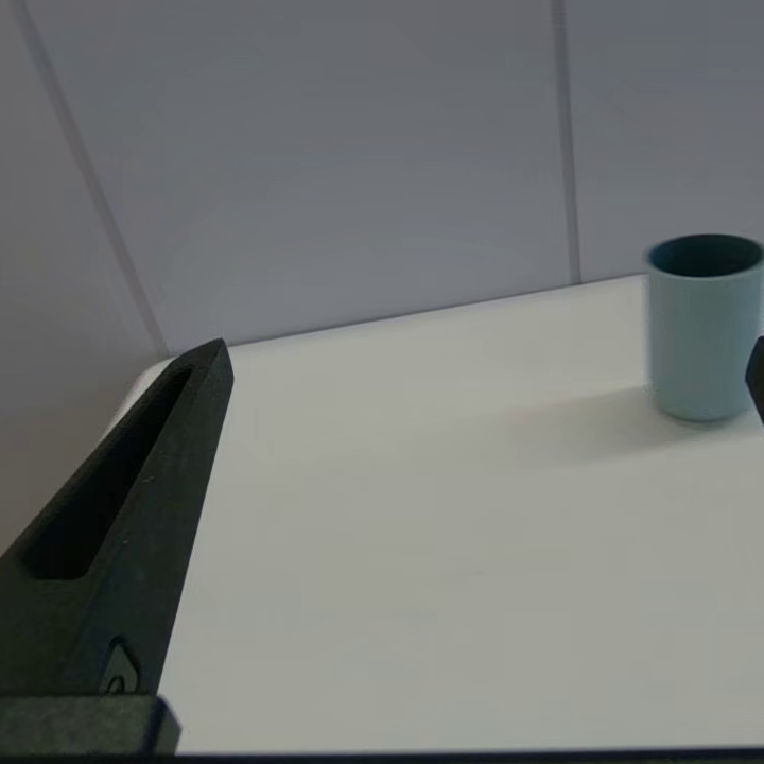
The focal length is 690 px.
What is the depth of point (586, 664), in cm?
30.5
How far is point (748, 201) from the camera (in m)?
0.63
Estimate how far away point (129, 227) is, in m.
0.59
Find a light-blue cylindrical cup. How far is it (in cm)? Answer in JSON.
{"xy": [684, 380], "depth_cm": 42.8}
